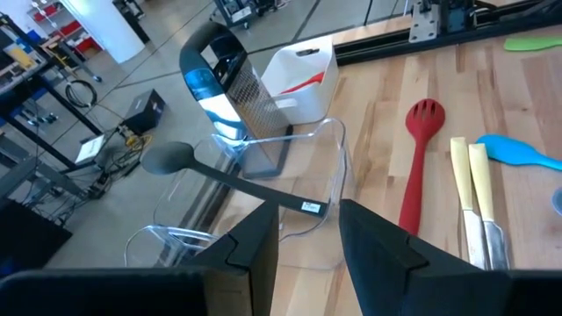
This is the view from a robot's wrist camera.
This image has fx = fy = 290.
[request] Which object has the greater depth, point (x=161, y=21) or point (x=68, y=204)?
[reply] Point (x=161, y=21).
[request] Which object has the greater depth, point (x=92, y=131) or point (x=463, y=93)?
[reply] Point (x=92, y=131).
[request] Which object has the greater depth, point (x=392, y=118) or point (x=143, y=105)?
[reply] Point (x=143, y=105).
